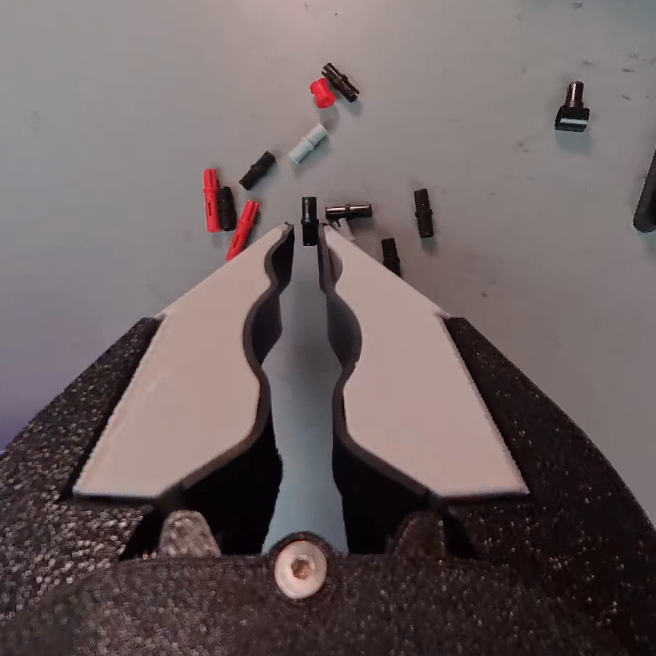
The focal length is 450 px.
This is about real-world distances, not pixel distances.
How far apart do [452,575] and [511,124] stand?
0.472 feet

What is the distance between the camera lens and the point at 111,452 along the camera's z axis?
0.231ft

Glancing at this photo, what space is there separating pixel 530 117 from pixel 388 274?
8.8 cm

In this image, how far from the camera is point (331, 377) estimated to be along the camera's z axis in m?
0.160

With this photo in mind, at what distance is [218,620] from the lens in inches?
2.01

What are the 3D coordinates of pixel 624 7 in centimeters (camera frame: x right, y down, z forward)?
(9.9, -10.8, 14.3)

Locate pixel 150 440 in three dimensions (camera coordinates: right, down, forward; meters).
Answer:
(-0.028, 0.017, 0.072)

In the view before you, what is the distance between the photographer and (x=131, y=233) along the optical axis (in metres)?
0.171

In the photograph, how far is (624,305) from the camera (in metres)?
0.145

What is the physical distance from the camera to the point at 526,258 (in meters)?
0.149

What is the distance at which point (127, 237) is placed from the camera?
0.563 feet

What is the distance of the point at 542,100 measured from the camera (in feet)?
0.484

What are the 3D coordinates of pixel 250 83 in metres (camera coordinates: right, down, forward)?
(-0.030, -0.095, 0.164)

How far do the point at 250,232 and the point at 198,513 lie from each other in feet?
0.380

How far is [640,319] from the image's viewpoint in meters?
0.144

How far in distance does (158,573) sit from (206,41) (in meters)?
0.183
